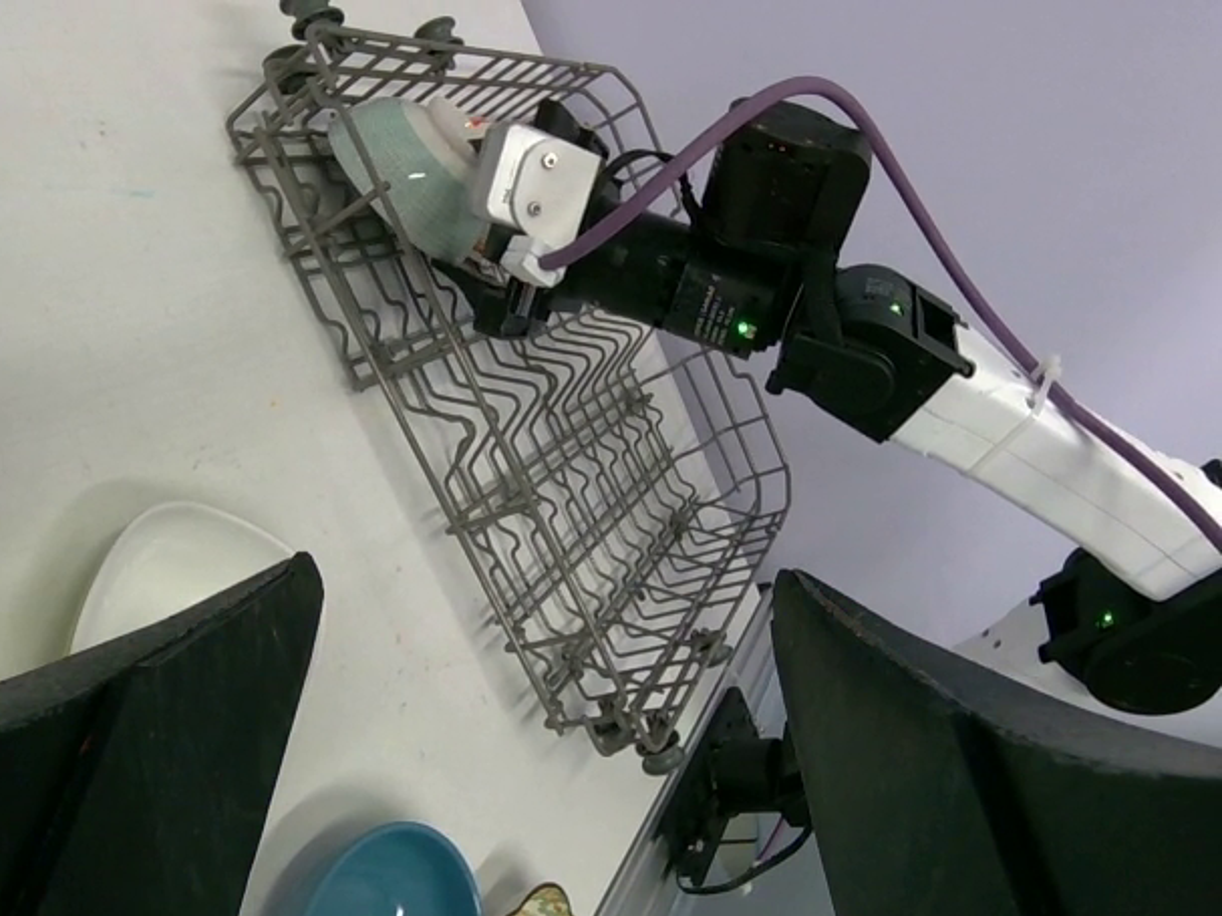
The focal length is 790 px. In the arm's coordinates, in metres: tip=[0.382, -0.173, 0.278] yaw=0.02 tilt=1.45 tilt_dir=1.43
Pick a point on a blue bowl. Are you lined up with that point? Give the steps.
Blue bowl: at (397, 900)
Spot straight below the gripper: (5, 731)
Offset right in the picture ≈ 0.196 m
Offset up in the picture ≈ -0.053 m
Picture right, in the arm's axes = (cos(yaw), sin(yaw)) = (cos(0.02), sin(0.02)) = (1.000, 0.020)
Picture up, in the arm's axes = (-sin(yaw), cos(yaw)) = (-0.020, 1.000)
Move = offset right × picture right + offset up × picture up = 0.196 × (1.000, 0.020) + (-0.053) × (-0.020, 1.000) = (0.197, -0.049) m
New position = tip + move = (0.382, -0.173) + (0.197, -0.049) = (0.579, -0.222) m
Distance to move = √(0.197² + (-0.049)²) = 0.203 m
Lined up (within 0.02 m)? 0.203 ≥ 0.02, so no
